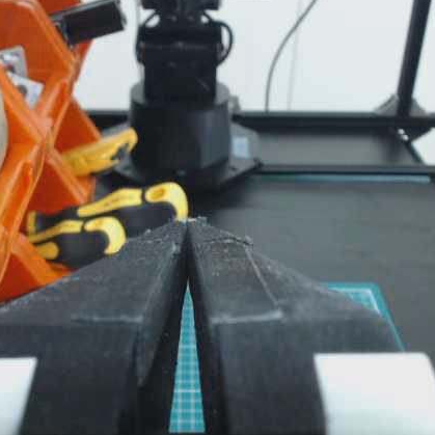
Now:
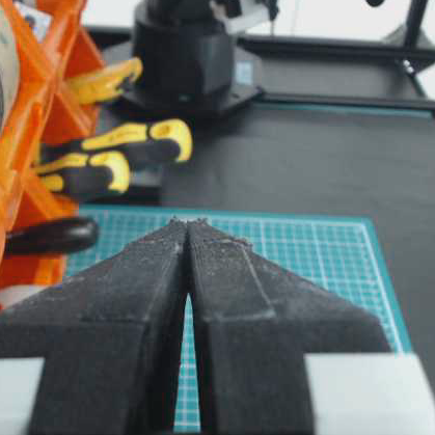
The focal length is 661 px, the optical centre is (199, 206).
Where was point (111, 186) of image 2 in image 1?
[107, 250]
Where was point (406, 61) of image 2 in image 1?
[400, 130]
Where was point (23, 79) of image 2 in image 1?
[12, 140]
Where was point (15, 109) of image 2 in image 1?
[3, 169]
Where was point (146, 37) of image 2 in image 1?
[143, 115]
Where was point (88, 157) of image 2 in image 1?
[83, 223]
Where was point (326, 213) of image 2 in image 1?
[331, 279]
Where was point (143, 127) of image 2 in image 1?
[138, 191]
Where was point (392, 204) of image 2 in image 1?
[398, 267]
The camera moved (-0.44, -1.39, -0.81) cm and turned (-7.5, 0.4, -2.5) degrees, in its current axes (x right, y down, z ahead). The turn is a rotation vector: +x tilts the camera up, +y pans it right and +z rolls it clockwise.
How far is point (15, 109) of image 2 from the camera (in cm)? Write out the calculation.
Match in image 1: (3, 169)
Lens distortion: small
Corrected for the turn = (3, 169) rotated by (7.5, -0.4, 2.5) degrees = (-2, 72)
Shift in y = 72 - 109 = -37 px
Pixels from centre = 72 - 206 = -134 px
Depth = (focal length * move down - pixels from centre * move ahead) / shift = (661 * (-1.39) - (-134) * (-0.81)) / (-37) = (-918.79 - 108.54) / (-37) = -1027.33 / (-37) = 27.8 cm
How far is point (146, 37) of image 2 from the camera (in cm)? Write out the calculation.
Match in image 1: (143, 115)
Lens distortion: small
Corrected for the turn = (143, 115) rotated by (7.5, -0.4, 2.5) degrees = (143, 22)
Shift in y = 22 - 37 = -15 px
Pixels from centre = 22 - 206 = -184 px
Depth = (focal length * move down - pixels from centre * move ahead) / shift = (661 * (-1.39) - (-184) * (-0.81)) / (-15) = (-918.79 - 149.04) / (-15) = -1067.83 / (-15) = 71.2 cm
